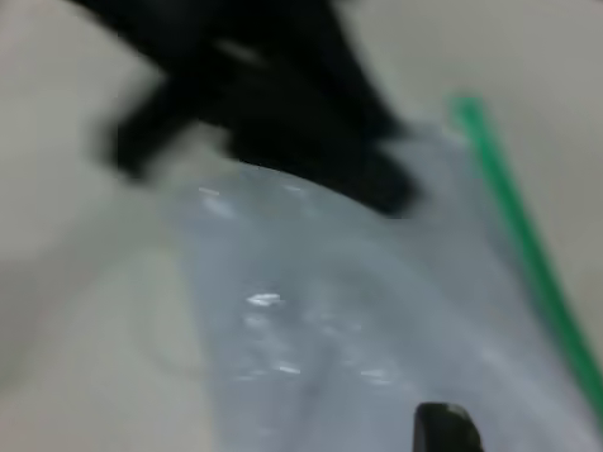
In this image, the depth of the point at [387, 407] is roughly 38.8 cm.
The camera is separated from the point at [9, 279] by 51.2 cm.
The point at [335, 313] and the point at [387, 407] sit about 5.9 cm from each other.
The point at [558, 341] is at a depth of 37.6 cm.
Seen from the camera, the point at [67, 115] lies at a depth of 56.8 cm.
The point at [213, 390] appears at a camera distance of 42.4 cm.
